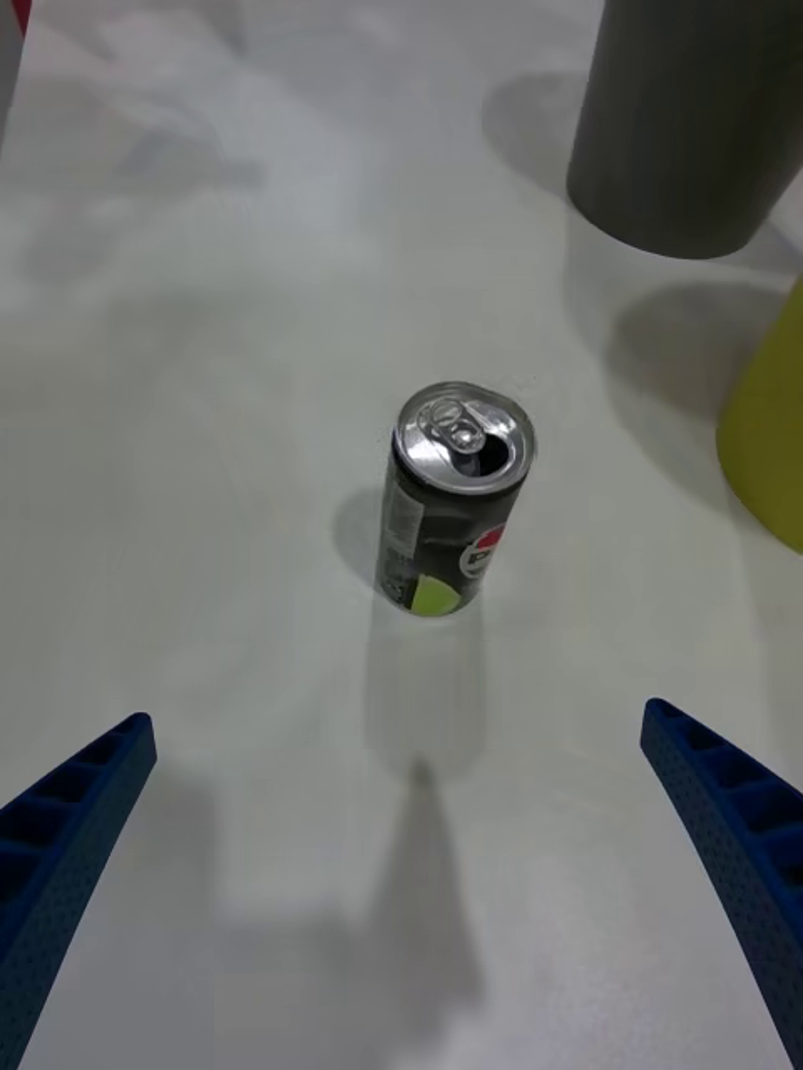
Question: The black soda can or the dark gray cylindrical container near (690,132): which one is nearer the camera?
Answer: the black soda can

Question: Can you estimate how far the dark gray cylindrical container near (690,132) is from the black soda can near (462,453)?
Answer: 0.335 metres

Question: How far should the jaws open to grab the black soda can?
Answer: 0.047 metres

